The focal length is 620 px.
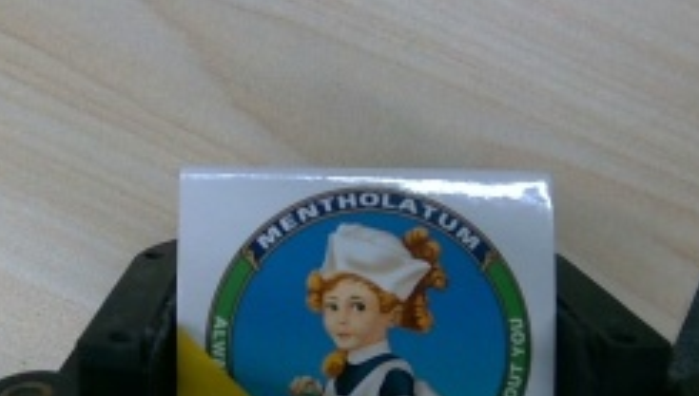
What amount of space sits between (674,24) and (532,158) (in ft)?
0.146

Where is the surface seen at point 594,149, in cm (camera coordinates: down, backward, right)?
(-1.1, -14.6, 5.5)

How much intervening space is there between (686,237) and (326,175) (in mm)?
105

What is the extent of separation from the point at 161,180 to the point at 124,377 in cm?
7.2

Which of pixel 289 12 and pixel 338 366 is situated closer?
pixel 338 366

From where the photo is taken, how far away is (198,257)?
7.7cm

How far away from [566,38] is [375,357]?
0.100 metres

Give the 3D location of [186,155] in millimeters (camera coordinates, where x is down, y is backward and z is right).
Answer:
(-9, -134, -36)

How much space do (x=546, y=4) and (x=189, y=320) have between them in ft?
0.366

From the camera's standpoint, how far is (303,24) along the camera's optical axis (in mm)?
139

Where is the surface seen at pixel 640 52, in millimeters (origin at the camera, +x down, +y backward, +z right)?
(-32, -149, 65)

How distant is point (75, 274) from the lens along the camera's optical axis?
129 mm

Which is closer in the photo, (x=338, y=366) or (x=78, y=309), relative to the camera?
(x=338, y=366)

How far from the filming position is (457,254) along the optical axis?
0.260 ft

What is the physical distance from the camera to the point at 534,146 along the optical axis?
5.68 inches

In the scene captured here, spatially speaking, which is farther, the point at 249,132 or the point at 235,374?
the point at 249,132

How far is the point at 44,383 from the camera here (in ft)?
0.218

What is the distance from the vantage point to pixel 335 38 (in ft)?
0.459

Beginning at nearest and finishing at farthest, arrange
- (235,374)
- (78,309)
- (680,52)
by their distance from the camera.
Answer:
(235,374)
(78,309)
(680,52)

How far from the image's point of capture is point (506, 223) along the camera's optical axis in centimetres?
8.1

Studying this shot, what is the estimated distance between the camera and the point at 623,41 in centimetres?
14.8

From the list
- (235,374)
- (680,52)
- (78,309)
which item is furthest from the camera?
(680,52)

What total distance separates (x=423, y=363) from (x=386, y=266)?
13 mm
